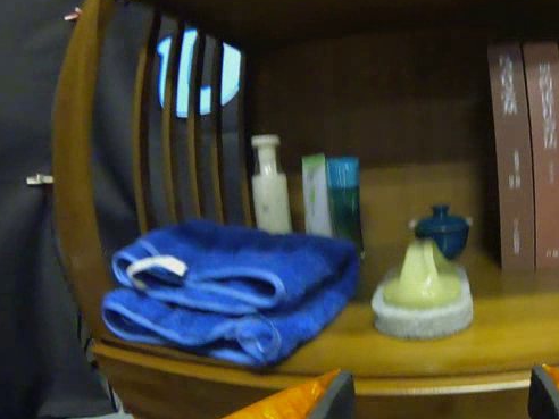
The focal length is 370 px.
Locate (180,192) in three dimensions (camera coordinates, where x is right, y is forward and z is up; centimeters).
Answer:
(-11.8, 42.2, 2.2)

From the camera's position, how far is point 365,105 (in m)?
0.51

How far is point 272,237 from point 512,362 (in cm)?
23.4

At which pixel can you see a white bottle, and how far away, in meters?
[270, 184], 0.453 meters

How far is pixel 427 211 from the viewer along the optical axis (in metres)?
0.48

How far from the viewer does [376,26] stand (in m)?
0.47

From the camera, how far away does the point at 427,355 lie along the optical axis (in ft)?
0.63

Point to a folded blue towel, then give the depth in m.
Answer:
(228, 288), 0.255 m

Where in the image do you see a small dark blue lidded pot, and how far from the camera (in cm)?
(444, 231), 36.3 cm

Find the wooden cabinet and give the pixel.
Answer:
[75,142]

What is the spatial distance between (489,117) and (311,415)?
0.48 meters

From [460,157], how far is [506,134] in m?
0.16

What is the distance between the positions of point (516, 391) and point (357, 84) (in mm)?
487

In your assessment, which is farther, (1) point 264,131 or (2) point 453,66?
(1) point 264,131

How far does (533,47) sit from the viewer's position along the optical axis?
27.2 centimetres

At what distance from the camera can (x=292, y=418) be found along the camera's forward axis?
0.346 ft

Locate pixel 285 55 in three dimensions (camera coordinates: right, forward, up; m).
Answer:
(-0.012, 0.552, 0.276)

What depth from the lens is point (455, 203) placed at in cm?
46.2

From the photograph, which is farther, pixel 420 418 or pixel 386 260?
pixel 386 260

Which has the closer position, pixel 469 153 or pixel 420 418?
pixel 420 418

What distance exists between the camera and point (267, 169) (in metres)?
0.46
